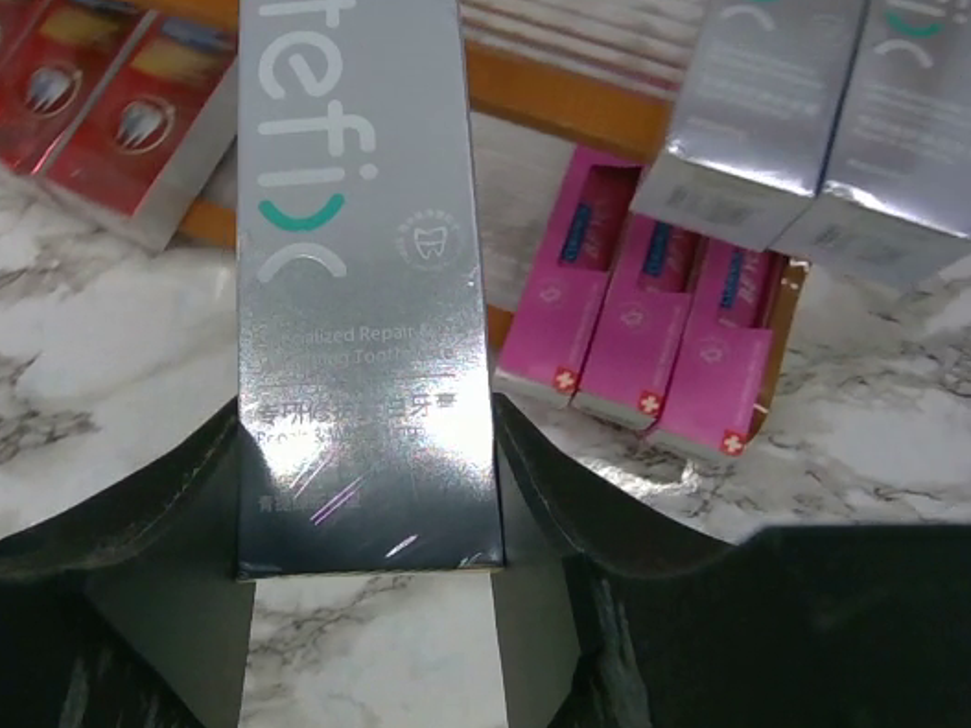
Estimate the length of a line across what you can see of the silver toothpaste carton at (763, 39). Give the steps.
Physical size ~ 4.2 cm
Endpoints: (705, 19), (848, 70)
Apparent size = sqrt((848 - 705)**2 + (70 - 19)**2) = 152 px
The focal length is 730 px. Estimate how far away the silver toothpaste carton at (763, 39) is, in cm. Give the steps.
Distance from the camera = focal length * physical size / apparent size = 730 * 4.2 / 152 = 20.2 cm
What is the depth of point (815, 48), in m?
0.21
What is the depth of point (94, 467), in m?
0.38
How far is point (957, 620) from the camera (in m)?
0.03
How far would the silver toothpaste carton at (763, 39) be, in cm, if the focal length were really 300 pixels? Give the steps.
Distance from the camera = focal length * physical size / apparent size = 300 * 4.2 / 152 = 8.3 cm
